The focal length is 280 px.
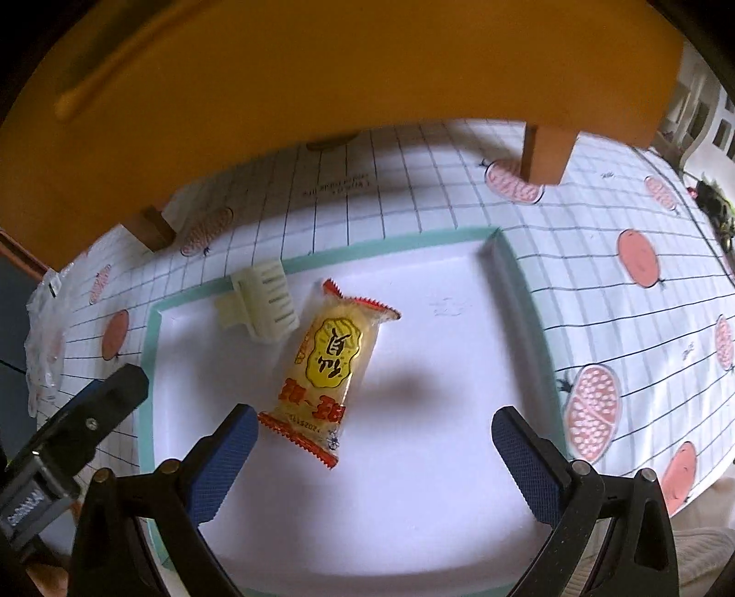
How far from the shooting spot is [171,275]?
0.812ft

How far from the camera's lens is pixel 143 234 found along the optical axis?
0.239 meters

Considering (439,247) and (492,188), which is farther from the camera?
(492,188)

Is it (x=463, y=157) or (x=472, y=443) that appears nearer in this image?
(x=472, y=443)

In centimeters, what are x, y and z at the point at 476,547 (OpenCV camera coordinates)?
(6.5, 13.8, 12.5)

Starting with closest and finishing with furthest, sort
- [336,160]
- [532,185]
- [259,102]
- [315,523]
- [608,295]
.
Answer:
[259,102] → [315,523] → [608,295] → [532,185] → [336,160]

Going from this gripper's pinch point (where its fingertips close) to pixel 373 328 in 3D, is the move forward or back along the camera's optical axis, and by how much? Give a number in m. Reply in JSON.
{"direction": "forward", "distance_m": 0.034}

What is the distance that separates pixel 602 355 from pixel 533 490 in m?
0.149

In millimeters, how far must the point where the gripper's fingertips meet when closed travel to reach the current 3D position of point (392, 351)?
55

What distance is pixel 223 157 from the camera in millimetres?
84

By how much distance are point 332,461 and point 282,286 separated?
112mm

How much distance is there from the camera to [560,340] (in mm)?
162

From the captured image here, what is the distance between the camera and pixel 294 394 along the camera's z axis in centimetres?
15.3

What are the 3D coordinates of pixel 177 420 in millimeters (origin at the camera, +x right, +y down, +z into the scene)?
(-163, 81, 185)

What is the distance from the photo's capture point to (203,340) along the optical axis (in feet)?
0.677

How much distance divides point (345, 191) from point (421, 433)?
0.214m

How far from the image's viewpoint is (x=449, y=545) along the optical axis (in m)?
0.129

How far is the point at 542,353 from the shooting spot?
0.469ft

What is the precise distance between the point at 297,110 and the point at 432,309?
0.144m

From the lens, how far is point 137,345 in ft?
0.739

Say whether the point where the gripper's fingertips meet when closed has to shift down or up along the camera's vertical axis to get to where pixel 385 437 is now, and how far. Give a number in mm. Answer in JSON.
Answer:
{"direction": "down", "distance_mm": 32}

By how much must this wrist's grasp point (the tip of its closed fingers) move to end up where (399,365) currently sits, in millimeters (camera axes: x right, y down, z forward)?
(16, -10, 47)

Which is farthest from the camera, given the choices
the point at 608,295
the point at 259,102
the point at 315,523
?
the point at 608,295

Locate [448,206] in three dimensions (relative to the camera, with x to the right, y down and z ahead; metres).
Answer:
(0.064, -0.099, 0.219)

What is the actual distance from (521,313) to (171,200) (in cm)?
45.2

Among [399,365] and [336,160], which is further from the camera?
[336,160]

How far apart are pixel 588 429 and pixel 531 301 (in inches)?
3.81
